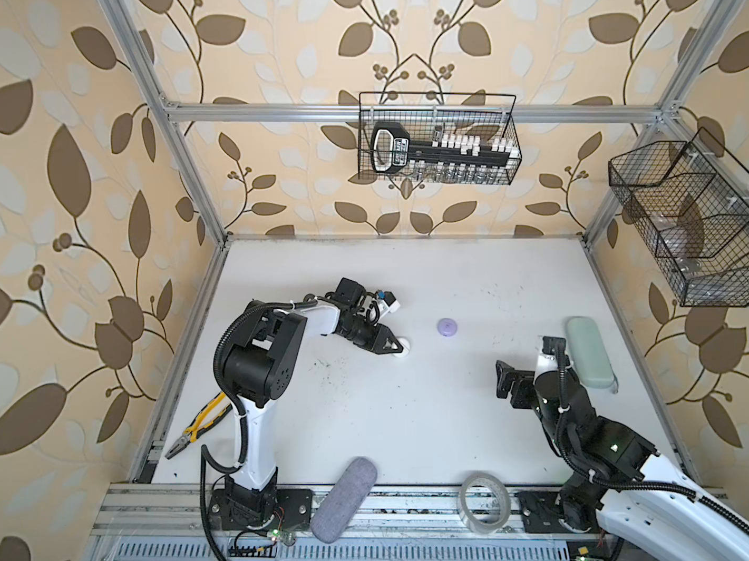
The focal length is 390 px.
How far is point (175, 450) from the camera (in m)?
0.818
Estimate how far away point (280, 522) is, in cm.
73.4
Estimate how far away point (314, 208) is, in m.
1.182
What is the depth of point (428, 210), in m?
1.184
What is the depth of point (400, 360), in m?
0.956
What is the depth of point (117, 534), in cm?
73.3
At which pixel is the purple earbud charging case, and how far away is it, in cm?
(447, 327), 100.0 cm
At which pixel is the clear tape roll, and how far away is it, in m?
(475, 525), 0.709 m
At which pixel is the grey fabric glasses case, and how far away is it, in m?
(354, 483), 0.752 m
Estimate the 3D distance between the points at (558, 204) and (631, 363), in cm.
48.6
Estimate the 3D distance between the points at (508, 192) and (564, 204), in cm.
18.3
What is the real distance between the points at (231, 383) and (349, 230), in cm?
75.1
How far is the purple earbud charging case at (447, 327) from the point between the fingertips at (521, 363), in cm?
24.3
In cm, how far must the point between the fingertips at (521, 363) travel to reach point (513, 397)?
11.0
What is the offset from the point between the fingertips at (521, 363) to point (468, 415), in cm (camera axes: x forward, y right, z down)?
9.2, -8.6, 14.1
